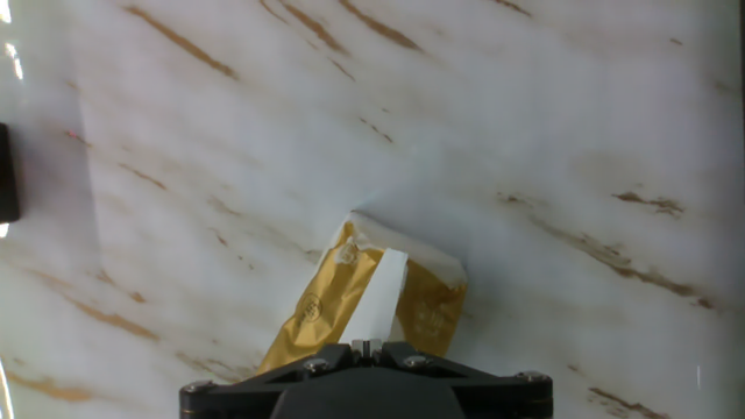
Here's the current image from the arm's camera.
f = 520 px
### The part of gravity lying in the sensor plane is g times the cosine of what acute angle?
81 degrees

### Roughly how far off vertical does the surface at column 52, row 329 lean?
90 degrees

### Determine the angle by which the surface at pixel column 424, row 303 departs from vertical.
63 degrees

